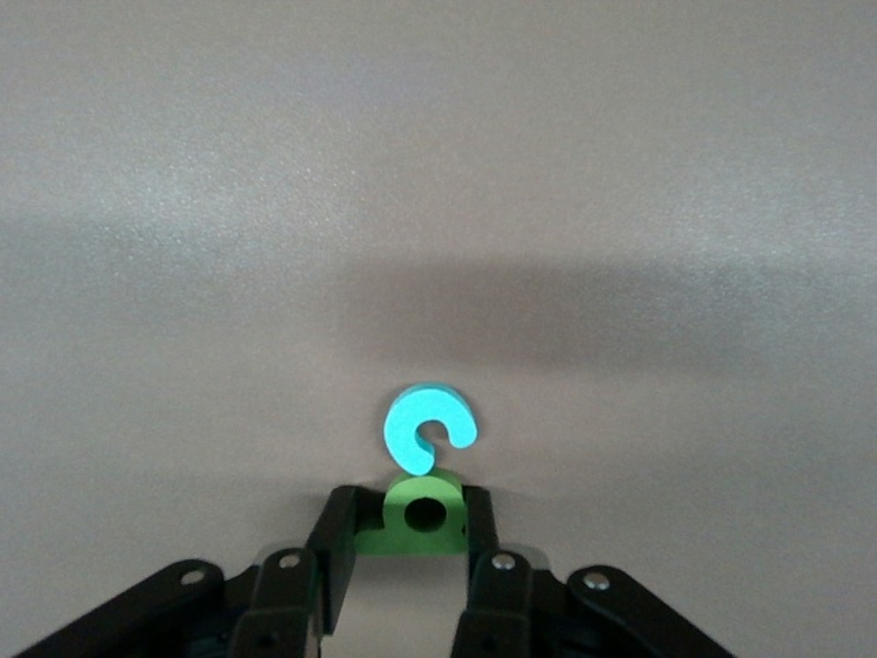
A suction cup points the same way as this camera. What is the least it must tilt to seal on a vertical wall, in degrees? 83°
